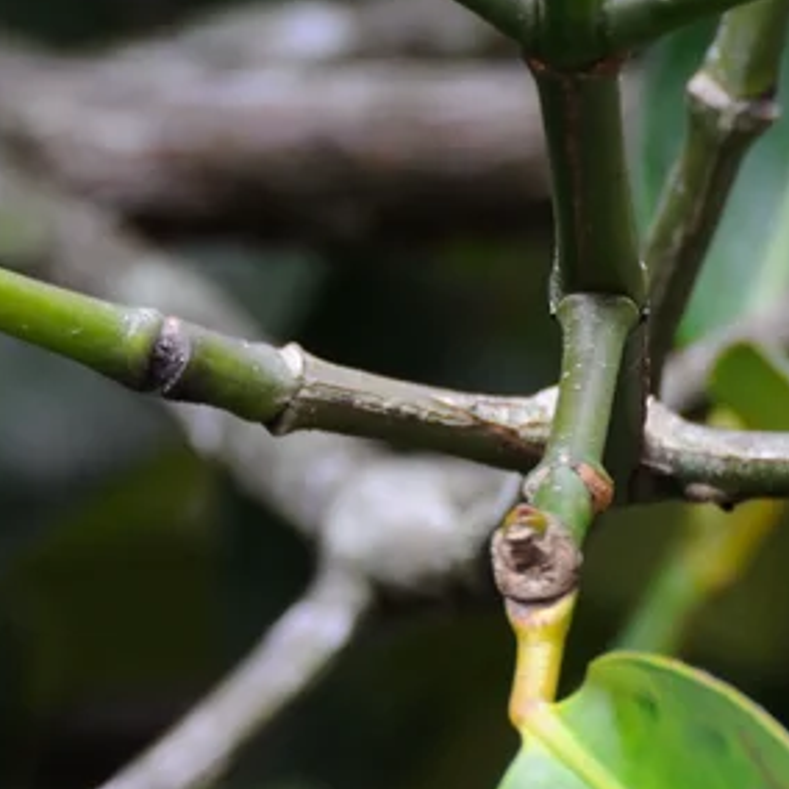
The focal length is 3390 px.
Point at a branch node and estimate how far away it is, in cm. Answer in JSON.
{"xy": [534, 559], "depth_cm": 33.9}
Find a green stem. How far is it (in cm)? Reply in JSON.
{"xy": [579, 34], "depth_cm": 35.1}
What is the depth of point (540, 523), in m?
0.339
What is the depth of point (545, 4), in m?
0.350
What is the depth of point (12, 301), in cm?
34.9
